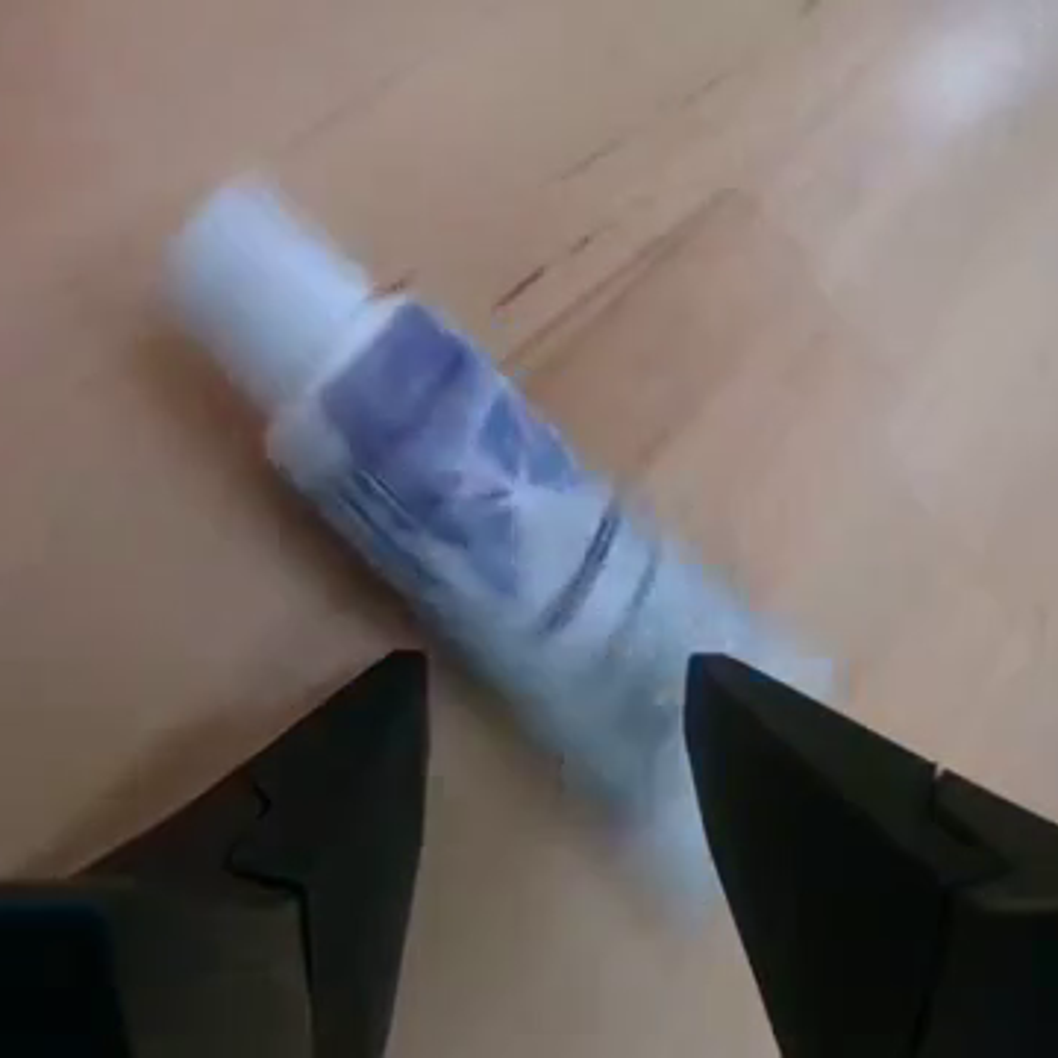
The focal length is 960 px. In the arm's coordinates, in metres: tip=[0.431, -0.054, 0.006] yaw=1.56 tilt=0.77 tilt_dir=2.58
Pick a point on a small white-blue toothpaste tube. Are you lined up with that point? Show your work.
Small white-blue toothpaste tube: pixel (574, 606)
Where the gripper would land, going straight down: (563, 704)
Error right in the image ≈ -0.003 m
Error up in the image ≈ 0.009 m
Image right, in the arm's axes = (cos(yaw), sin(yaw)) = (cos(1.56), sin(1.56)) = (0.011, 1.000)
Image up, in the arm's axes = (-sin(yaw), cos(yaw)) = (-1.000, 0.011)
Move = error right × image right + error up × image up = -0.003 × (0.011, 1.000) + 0.009 × (-1.000, 0.011) = (-0.009, -0.003) m
Goal = tip + move = (0.431, -0.054) + (-0.009, -0.003) = (0.422, -0.057) m
Length of the move = √((-0.009)² + (-0.003)²) = 0.009 m
Lined up (within 0.02 m)? 0.009 < 0.02, so yes
